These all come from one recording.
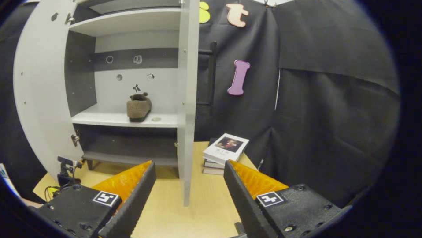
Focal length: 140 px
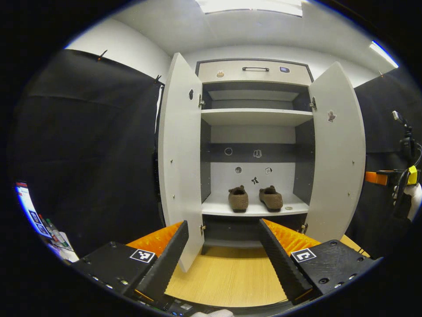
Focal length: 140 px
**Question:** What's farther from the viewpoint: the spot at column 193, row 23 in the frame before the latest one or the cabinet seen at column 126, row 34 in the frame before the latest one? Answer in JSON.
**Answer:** {"value": "cabinet seen at column 126, row 34 in the frame before the latest one"}

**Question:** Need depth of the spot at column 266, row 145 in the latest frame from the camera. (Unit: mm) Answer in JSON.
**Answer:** {"value_mm": 721}

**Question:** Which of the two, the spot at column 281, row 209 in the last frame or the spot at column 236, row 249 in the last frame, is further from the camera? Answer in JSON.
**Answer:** {"value": "spot at column 236, row 249 in the last frame"}

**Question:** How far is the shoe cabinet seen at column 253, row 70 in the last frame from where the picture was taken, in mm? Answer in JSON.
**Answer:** {"value_mm": 448}

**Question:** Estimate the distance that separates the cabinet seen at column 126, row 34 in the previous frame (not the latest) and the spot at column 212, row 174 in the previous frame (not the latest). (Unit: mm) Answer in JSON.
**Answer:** {"value_mm": 936}

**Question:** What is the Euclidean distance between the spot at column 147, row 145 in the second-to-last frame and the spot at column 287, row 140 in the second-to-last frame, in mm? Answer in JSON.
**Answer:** {"value_mm": 1031}

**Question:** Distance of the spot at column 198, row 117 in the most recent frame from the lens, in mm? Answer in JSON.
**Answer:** {"value_mm": 494}

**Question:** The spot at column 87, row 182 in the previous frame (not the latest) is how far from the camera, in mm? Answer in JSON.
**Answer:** {"value_mm": 394}

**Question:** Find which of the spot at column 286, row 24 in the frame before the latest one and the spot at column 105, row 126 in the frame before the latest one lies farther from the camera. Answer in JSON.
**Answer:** {"value": "spot at column 286, row 24 in the frame before the latest one"}

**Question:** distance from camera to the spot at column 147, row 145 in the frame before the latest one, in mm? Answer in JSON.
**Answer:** {"value_mm": 623}

